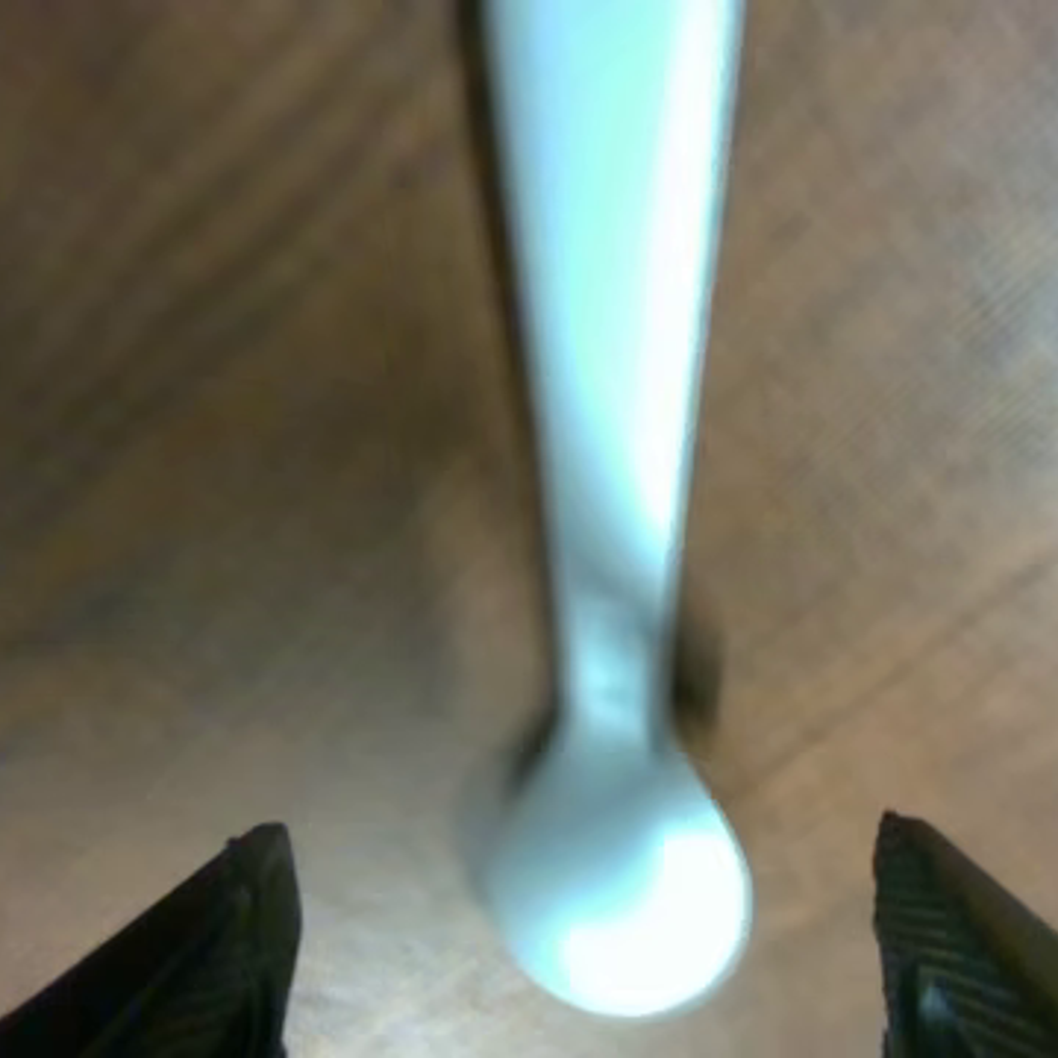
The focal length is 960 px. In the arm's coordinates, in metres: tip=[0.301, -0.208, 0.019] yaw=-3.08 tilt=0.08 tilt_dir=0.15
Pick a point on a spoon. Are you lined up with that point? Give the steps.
Spoon: at (618, 886)
Where the gripper would land: (579, 718)
Gap right in the image ~ 0.006 m
Gap up in the image ~ -0.024 m
Image right, in the arm's axes = (cos(yaw), sin(yaw)) = (cos(-3.08), sin(-3.08)) = (-0.998, -0.062)
Image up, in the arm's axes = (-sin(yaw), cos(yaw)) = (0.062, -0.998)
Move = gap right * image right + gap up * image up = 0.006 * (-0.998, -0.062) + (-0.024) * (0.062, -0.998) = (-0.007, 0.024) m
Goal = tip + move = (0.301, -0.208) + (-0.007, 0.024) = (0.294, -0.184) m
Distance to move = sqrt((-0.007)**2 + 0.024**2) = 0.025 m
Lined up (within 0.02 m)? 0.025 >= 0.02, so no
